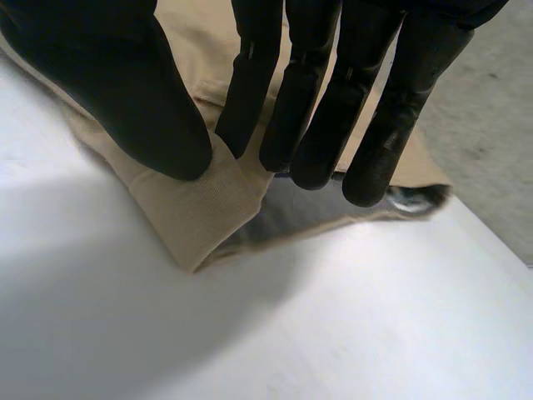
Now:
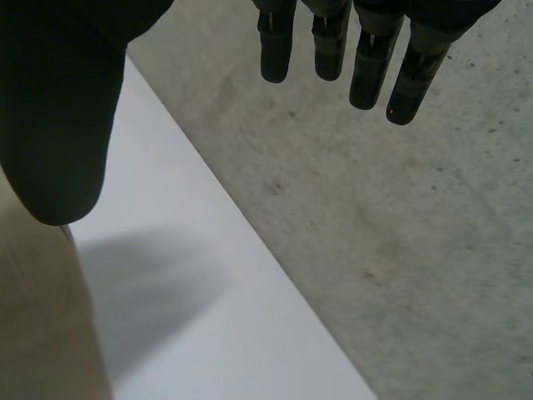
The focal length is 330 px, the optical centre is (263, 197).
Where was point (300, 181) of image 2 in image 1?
[507, 142]
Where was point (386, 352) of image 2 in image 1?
out of view
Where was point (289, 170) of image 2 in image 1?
[493, 133]
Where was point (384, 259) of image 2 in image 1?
out of view
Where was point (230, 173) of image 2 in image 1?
[424, 144]
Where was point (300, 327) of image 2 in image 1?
[525, 286]
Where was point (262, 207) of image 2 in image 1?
[463, 173]
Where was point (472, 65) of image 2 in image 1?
out of view
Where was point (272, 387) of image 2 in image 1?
[516, 335]
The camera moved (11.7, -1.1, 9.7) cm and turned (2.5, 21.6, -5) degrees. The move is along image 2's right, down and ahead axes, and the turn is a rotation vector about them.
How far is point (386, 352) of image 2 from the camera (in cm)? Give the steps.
Same point in image 1: out of view, so can't triangulate
Estimated depth: about 50.8 cm
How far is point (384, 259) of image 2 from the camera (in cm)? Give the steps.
Same point in image 1: out of view, so can't triangulate
Estimated depth: about 50.2 cm
